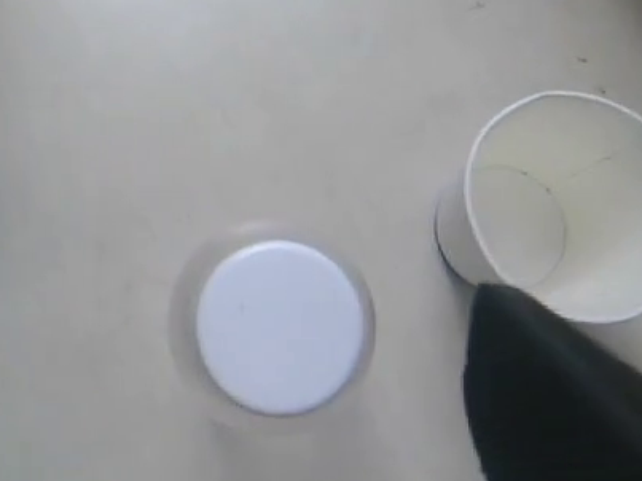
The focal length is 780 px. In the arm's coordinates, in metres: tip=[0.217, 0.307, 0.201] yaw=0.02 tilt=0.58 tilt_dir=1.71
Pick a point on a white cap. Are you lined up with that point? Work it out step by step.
White cap: at (279, 325)
Spot straight below the gripper: (245, 326)
Offset right in the picture ≈ 0.008 m
Offset up in the picture ≈ 0.000 m
Picture right, in the arm's axes = (cos(yaw), sin(yaw)) = (cos(0.02), sin(0.02)) = (1.000, 0.020)
Picture up, in the arm's axes = (-sin(yaw), cos(yaw)) = (-0.020, 1.000)
Move = offset right × picture right + offset up × picture up = 0.008 × (1.000, 0.020) + 0.000 × (-0.020, 1.000) = (0.008, 0.000) m
Goal = tip + move = (0.217, 0.307) + (0.008, 0.000) = (0.225, 0.307) m
Distance to move = √(0.008² + 0.000²) = 0.008 m
Lined up (within 0.02 m)? 0.008 < 0.02, so yes
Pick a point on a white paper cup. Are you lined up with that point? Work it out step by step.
White paper cup: at (580, 207)
Spot straight below the gripper: (245, 326)
Offset right in the picture ≈ 0.130 m
Offset up in the picture ≈ 0.045 m
Picture right, in the arm's axes = (cos(yaw), sin(yaw)) = (cos(0.02), sin(0.02)) = (1.000, 0.020)
Picture up, in the arm's axes = (-sin(yaw), cos(yaw)) = (-0.020, 1.000)
Move = offset right × picture right + offset up × picture up = 0.130 × (1.000, 0.020) + 0.045 × (-0.020, 1.000) = (0.129, 0.048) m
Goal = tip + move = (0.217, 0.307) + (0.129, 0.048) = (0.346, 0.355) m
Distance to move = √(0.129² + 0.048²) = 0.138 m
Lined up (within 0.02 m)? 0.138 ≥ 0.02, so no
